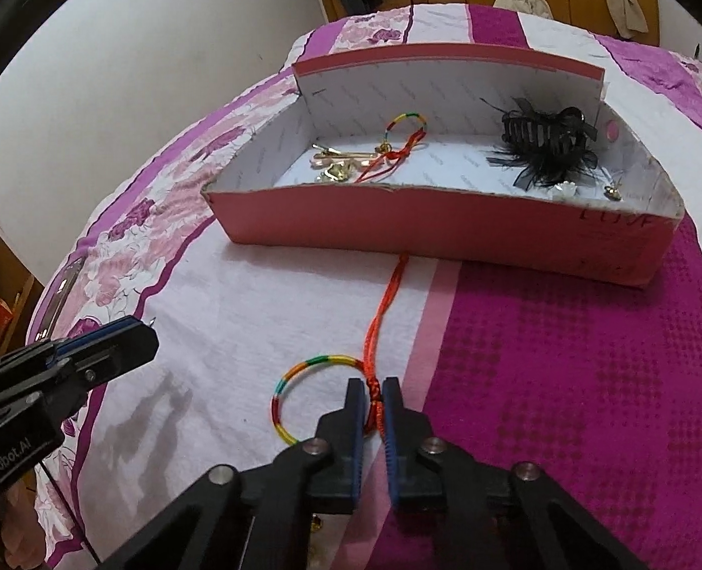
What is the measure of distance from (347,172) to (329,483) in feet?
0.666

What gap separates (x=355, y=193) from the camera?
0.133m

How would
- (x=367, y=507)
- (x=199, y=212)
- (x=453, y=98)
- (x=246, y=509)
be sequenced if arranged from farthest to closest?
(x=199, y=212) > (x=453, y=98) > (x=367, y=507) > (x=246, y=509)

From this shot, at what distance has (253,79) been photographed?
1.767 meters

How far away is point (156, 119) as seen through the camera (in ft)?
4.089

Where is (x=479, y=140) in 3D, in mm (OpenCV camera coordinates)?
(106, -125, 223)

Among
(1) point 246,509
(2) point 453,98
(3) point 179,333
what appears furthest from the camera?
(2) point 453,98

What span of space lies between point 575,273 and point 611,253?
23mm

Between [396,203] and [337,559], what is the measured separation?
14.6 cm

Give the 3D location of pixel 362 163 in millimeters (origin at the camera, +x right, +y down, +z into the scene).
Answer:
(8, -93, 222)

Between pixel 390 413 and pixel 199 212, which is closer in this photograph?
pixel 390 413

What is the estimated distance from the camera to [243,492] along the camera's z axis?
61 mm

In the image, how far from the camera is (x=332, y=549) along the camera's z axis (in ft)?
0.265

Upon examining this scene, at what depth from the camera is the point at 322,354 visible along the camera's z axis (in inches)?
5.29

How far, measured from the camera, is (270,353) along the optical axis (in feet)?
0.465

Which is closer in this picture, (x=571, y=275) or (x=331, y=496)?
(x=331, y=496)

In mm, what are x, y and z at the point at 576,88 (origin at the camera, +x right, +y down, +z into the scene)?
(170, -160, 153)

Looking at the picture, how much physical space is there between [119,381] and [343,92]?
0.973 feet

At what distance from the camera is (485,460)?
0.289ft

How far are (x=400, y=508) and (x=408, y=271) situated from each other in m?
0.112

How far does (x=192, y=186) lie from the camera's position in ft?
1.015

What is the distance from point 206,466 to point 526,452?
0.137 m

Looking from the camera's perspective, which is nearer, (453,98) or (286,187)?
(286,187)
